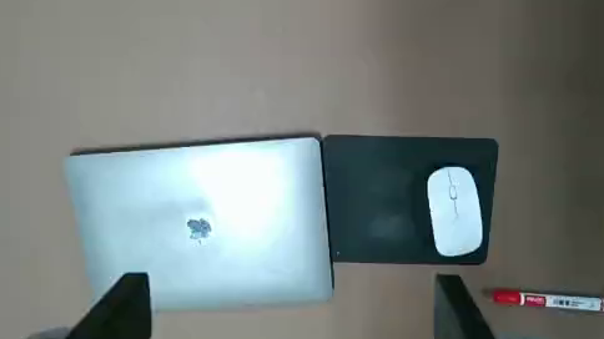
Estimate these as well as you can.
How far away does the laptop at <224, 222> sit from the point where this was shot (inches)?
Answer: The depth is 23.2 inches.
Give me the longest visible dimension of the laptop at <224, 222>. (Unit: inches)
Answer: Around 12.0 inches long.
